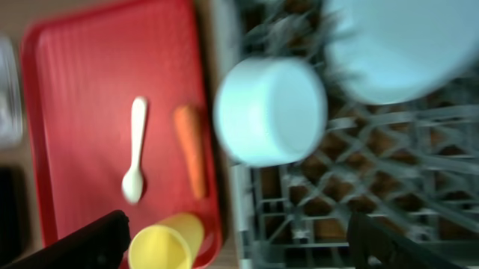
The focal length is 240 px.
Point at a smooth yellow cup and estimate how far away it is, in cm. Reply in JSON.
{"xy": [165, 245], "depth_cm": 33.2}
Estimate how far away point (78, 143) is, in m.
0.388
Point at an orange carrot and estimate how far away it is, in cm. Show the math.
Location: (187, 115)
Edges: (184, 105), (202, 197)
Size in pixels = √((202 - 184)² + (197 - 105)²) = 94 px
Physical size ≈ 12.8 cm
Distance from the camera = focal length × physical size / size in pixels = 240 × 12.8 / 94 = 32.7 cm
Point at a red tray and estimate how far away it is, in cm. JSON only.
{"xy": [108, 54], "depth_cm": 37.7}
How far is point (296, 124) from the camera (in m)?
0.229
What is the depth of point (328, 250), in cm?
30.5
